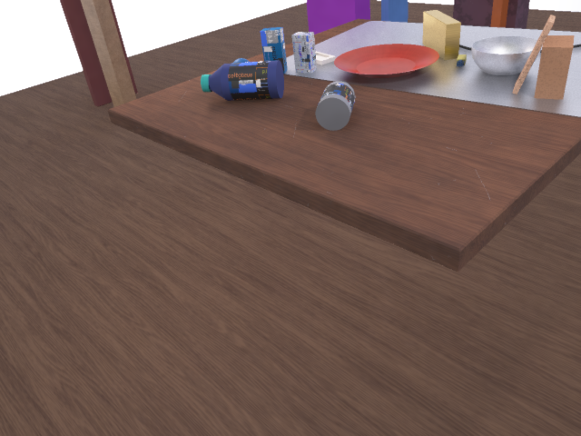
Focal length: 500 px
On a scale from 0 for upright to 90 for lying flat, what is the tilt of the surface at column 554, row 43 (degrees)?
89°
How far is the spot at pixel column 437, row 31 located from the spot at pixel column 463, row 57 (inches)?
4 in
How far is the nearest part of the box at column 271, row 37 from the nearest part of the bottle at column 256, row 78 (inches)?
4 in
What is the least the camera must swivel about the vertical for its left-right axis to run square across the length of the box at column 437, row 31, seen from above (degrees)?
2°
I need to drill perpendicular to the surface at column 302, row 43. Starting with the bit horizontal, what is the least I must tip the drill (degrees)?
0°
